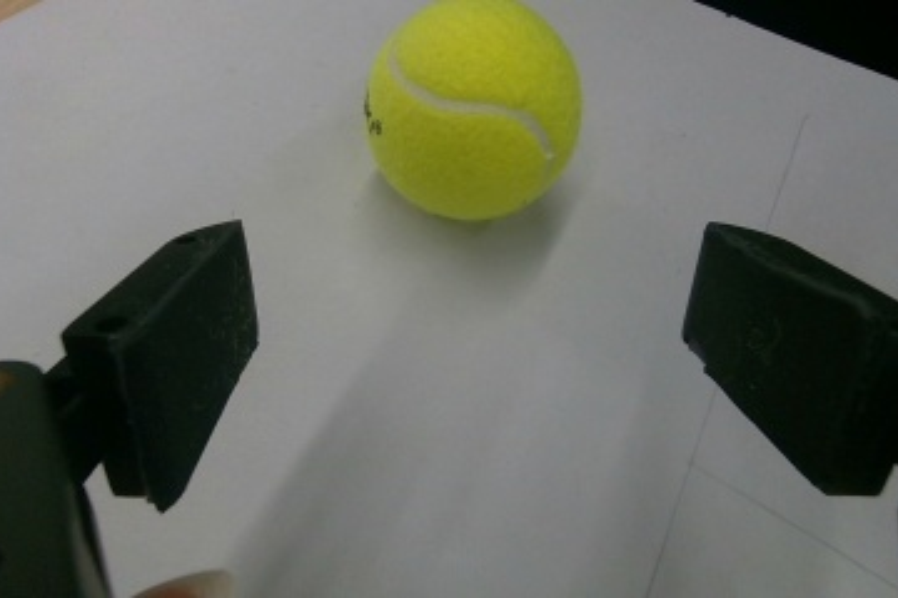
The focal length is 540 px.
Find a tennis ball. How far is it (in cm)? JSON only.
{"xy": [470, 108], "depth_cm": 13.9}
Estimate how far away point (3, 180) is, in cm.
17.3
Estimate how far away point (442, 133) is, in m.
0.143
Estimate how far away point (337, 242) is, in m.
0.176
